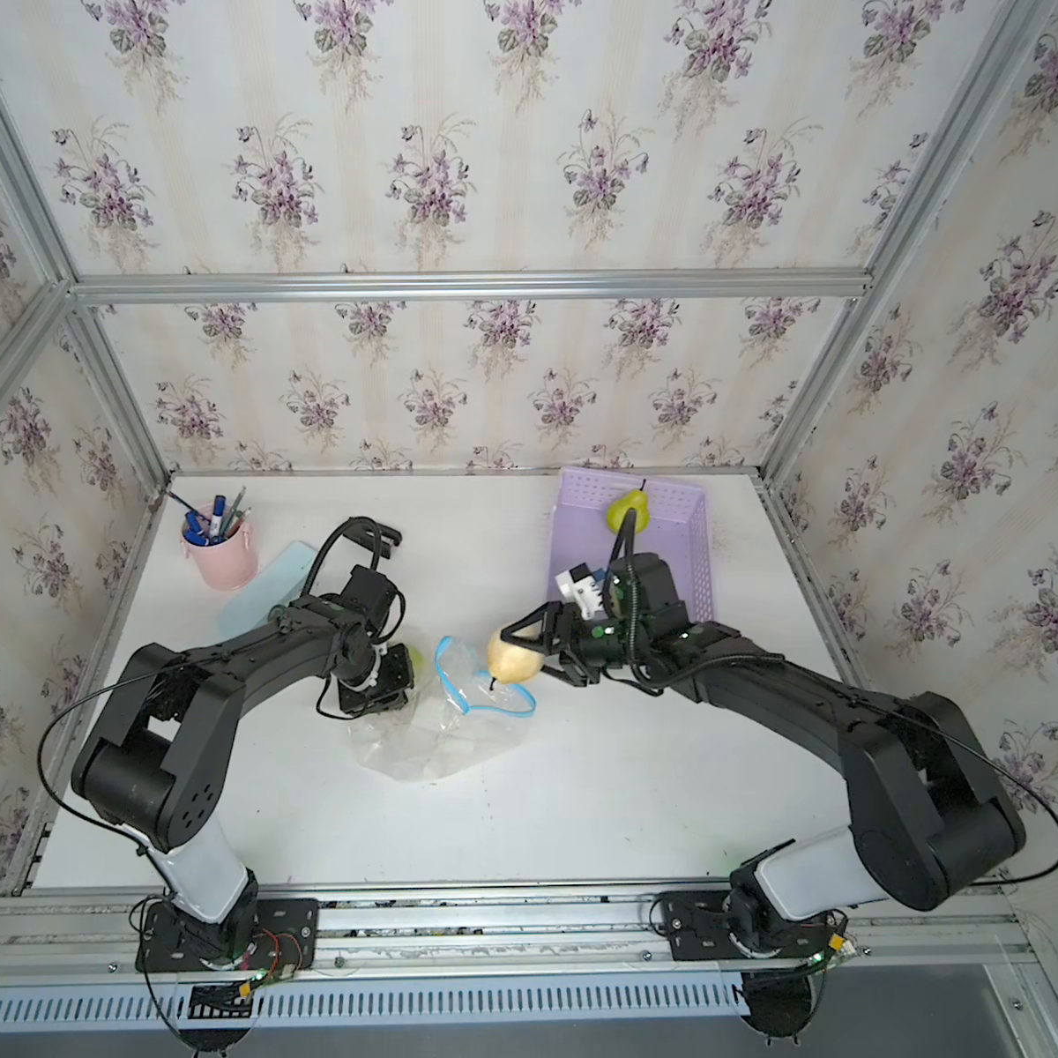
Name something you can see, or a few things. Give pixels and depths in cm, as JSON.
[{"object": "aluminium base rail", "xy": [941, 956], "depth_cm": 74.2}, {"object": "pink pen cup", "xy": [228, 562], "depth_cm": 102.8}, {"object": "blue pen", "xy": [219, 502], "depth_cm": 101.7}]
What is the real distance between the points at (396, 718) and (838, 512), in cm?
82.5
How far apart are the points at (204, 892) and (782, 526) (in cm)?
110.2
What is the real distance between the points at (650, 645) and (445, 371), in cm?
62.0
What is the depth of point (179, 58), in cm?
76.9
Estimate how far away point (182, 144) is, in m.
0.832
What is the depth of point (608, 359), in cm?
110.3
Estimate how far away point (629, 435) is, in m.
1.221
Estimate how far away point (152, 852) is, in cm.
51.8
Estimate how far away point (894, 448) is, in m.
0.983
